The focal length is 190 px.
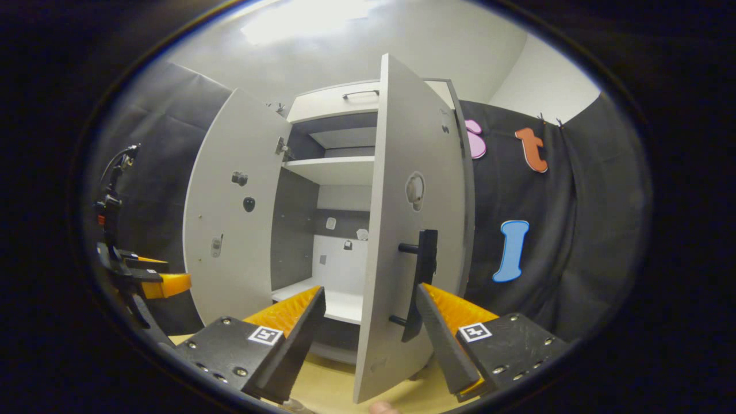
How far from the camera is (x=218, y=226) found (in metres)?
0.320

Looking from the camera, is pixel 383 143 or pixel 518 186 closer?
pixel 383 143

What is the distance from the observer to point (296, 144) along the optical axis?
1.911ft

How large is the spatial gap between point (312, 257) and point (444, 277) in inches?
24.56

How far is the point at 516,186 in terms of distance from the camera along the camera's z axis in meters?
0.610

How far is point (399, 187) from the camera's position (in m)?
0.193

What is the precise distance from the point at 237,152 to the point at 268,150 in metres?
0.118

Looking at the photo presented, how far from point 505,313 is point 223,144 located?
4.395 ft

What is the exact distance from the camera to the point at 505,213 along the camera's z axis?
63.5cm

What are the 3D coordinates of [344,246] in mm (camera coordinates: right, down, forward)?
(-99, 167, 739)

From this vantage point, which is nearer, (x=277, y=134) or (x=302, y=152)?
(x=277, y=134)

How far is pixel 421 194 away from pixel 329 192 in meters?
0.598

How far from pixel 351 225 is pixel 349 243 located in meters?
0.087

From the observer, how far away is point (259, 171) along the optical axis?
0.440 m

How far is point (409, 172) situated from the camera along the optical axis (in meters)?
0.209

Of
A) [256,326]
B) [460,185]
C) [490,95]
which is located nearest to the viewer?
[256,326]

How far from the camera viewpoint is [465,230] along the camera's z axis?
369 millimetres

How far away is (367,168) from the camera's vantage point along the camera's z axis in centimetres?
54.6

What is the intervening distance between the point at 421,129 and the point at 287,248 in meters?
0.601

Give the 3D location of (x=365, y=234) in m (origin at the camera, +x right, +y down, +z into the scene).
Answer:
(-0.013, 0.104, 0.723)

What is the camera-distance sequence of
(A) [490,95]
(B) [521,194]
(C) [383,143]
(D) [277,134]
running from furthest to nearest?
(A) [490,95], (B) [521,194], (D) [277,134], (C) [383,143]

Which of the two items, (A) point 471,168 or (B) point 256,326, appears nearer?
(B) point 256,326

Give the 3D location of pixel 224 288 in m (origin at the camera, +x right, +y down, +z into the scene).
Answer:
(-0.363, 0.221, 0.313)
